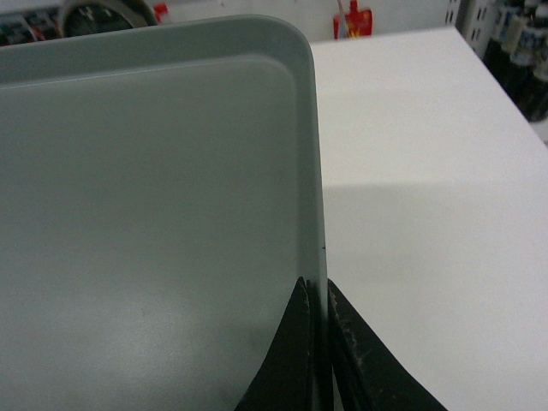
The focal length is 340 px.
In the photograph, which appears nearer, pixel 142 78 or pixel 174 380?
pixel 174 380

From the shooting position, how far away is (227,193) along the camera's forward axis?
12.6cm

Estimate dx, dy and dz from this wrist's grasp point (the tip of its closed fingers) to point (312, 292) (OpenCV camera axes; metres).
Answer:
(0.000, -0.001, -0.006)

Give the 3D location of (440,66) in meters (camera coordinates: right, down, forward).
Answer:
(0.194, -0.176, 0.413)

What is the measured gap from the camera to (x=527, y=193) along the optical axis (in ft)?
0.88

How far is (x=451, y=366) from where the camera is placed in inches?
7.58

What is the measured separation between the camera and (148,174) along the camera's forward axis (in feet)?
0.44

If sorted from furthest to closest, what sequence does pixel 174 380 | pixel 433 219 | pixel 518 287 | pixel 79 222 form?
1. pixel 433 219
2. pixel 518 287
3. pixel 79 222
4. pixel 174 380

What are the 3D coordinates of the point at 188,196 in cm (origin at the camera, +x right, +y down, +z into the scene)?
(-3.4, -0.6, 12.7)

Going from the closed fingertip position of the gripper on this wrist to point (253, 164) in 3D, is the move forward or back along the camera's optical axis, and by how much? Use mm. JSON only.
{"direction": "forward", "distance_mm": 30}

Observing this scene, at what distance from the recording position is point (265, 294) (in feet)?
0.35

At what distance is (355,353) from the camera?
7.1 centimetres

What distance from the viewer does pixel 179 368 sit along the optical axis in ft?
0.33

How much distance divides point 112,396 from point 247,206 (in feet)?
0.23

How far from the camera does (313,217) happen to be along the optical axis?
109mm

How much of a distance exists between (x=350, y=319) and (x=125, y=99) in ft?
0.46

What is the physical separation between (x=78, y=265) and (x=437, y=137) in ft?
1.04

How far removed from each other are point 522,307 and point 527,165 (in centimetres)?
13.9

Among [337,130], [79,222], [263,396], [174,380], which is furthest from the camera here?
[337,130]

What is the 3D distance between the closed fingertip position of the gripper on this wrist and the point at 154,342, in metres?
0.05

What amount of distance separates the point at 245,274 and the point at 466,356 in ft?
0.52

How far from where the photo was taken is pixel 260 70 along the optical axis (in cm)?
15.4

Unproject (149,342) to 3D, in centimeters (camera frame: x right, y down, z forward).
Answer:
(-3.9, 4.0, 10.3)

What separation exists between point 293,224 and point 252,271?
2.1cm

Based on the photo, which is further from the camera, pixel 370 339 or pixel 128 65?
pixel 128 65

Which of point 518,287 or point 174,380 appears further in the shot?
point 518,287

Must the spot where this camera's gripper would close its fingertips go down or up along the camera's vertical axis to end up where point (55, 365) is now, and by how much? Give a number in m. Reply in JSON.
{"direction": "down", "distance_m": 0.024}
